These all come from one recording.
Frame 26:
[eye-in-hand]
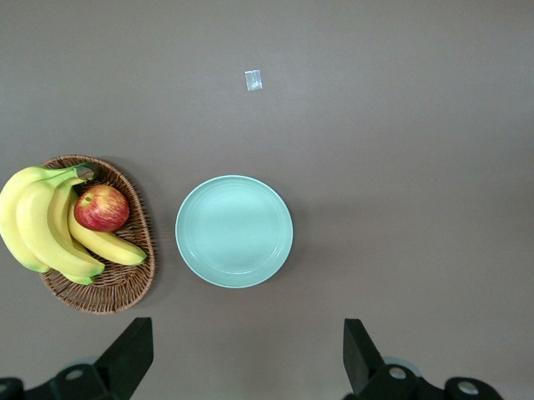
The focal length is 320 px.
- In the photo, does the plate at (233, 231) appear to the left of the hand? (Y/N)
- Y.
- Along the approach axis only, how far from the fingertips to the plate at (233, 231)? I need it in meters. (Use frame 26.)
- 0.398 metres.
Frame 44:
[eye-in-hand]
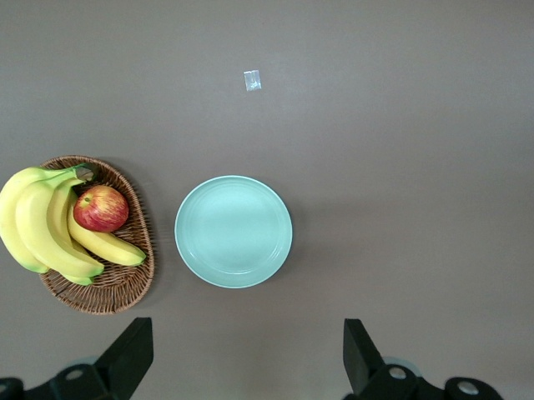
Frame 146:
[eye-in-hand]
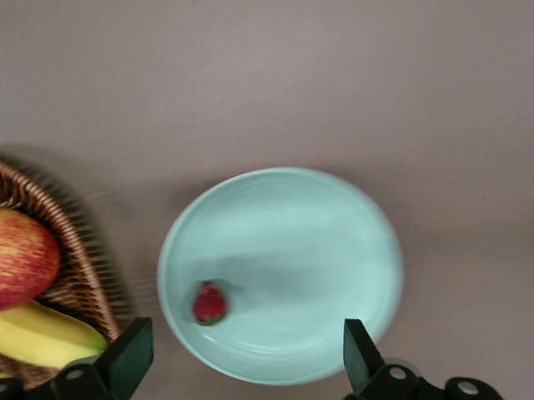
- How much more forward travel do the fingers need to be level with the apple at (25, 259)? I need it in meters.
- 0.059 metres.
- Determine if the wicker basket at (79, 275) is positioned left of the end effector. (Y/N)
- Y.
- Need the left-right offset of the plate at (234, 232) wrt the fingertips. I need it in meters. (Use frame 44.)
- 0.052 metres to the left.
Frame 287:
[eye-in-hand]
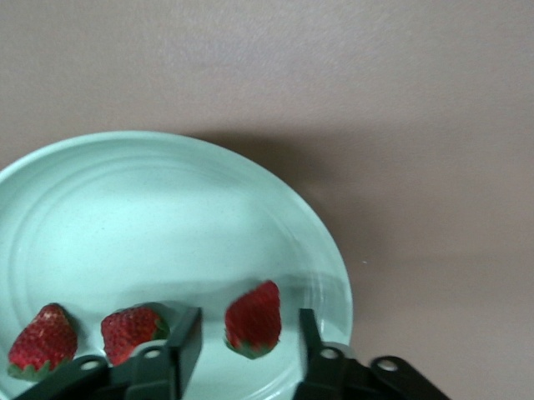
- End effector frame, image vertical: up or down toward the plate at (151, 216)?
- Up.
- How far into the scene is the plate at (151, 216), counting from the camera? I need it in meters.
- 0.165 metres.
